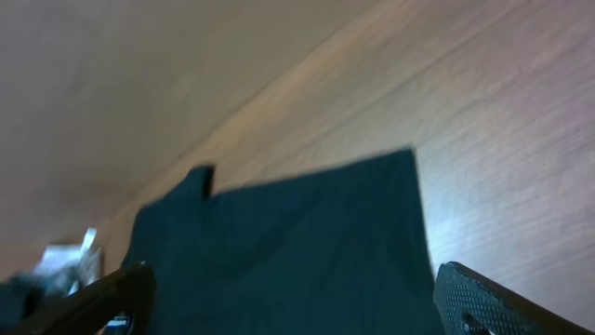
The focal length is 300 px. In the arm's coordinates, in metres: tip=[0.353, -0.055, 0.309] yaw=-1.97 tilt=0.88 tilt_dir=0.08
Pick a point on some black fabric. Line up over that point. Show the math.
Black fabric: at (290, 256)
Going straight down, the gripper lands at: (426, 272)
Gap right in the image: about -0.189 m
Gap up in the image: about 0.021 m
Image right, in the arm's axes = (cos(yaw), sin(yaw)) = (cos(-1.97), sin(-1.97)) = (-0.389, -0.921)
Image up, in the arm's axes = (-sin(yaw), cos(yaw)) = (0.921, -0.389)
Move = gap right * image right + gap up * image up = -0.189 * (-0.389, -0.921) + 0.021 * (0.921, -0.389) = (0.093, 0.166) m
New position = tip + move = (0.353, -0.055) + (0.093, 0.166) = (0.446, 0.111) m
Distance to move = sqrt(0.093^2 + 0.166^2) = 0.190 m
Lined up already (within 0.02 m)? 0.190 >= 0.02, so no
